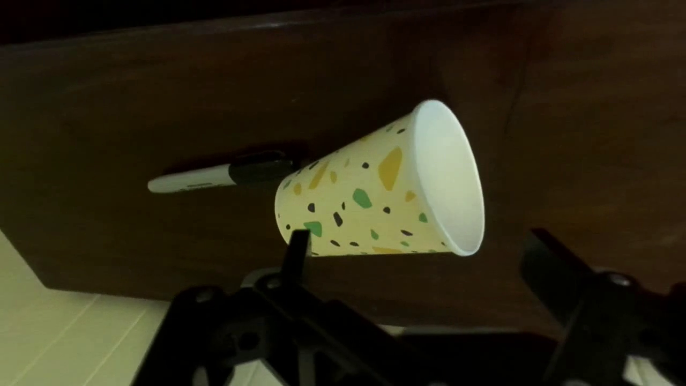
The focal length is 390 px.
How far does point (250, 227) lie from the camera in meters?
0.346

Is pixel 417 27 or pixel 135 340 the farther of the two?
pixel 135 340

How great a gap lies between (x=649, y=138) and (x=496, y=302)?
0.167 meters

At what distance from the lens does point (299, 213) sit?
0.779 feet

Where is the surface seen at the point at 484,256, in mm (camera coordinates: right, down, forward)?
(108, 47, 303)

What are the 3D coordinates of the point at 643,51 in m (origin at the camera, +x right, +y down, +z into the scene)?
(0.153, -0.074, 0.201)

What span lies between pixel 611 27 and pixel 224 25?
21.9 cm

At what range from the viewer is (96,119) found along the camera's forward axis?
317 millimetres

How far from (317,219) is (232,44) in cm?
12.7

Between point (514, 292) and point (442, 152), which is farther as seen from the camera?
point (514, 292)

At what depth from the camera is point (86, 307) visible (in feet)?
1.571

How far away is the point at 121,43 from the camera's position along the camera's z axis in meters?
0.273

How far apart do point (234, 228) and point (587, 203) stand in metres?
0.274

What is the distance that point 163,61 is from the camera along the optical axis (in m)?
0.273

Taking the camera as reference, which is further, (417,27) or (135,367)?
(135,367)

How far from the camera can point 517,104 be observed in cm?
23.1

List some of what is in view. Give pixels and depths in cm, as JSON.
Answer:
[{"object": "unmoved coffee cup", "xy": [358, 193], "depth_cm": 20.5}]

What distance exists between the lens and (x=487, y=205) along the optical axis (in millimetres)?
276
